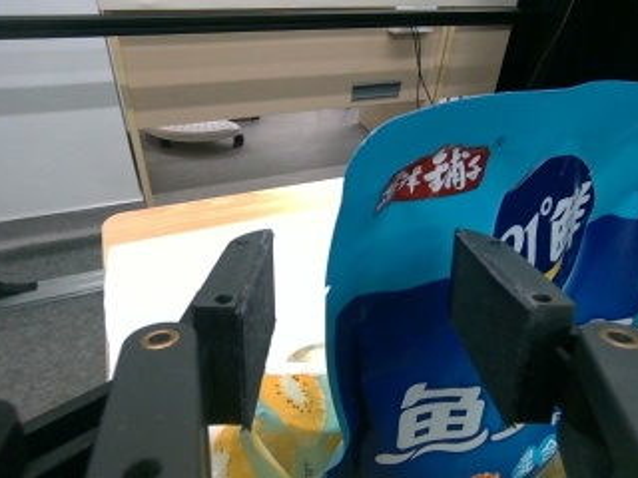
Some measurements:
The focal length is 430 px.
What's the depth of the point at <503, 142> in this frame? Answer in cm.
about 11.4cm
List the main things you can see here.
A blue snack bag, a package with fruit slices on it, black gripper fingers, a white tabletop with a wooden edge, a grey floor and pale panels in the background.
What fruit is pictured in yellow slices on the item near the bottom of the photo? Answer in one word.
Kiwi
What depth does the camera see the pouch at pixel <545, 230> at? Answer in cm.
about 15.0cm
Farther one, the point at <551, 385> or the point at <631, 36>?
the point at <631, 36>
Estimate, in the real 3D scene, the distance from the pouch at pixel <545, 230> to the point at <503, 142>. Answer in cm.
about 5.2cm
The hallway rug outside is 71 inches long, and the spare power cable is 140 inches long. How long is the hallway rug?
71 inches
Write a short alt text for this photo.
A black gripper reaches around a shiny blue snack bag at a white-topped table.
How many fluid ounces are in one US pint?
16 fluid ounces
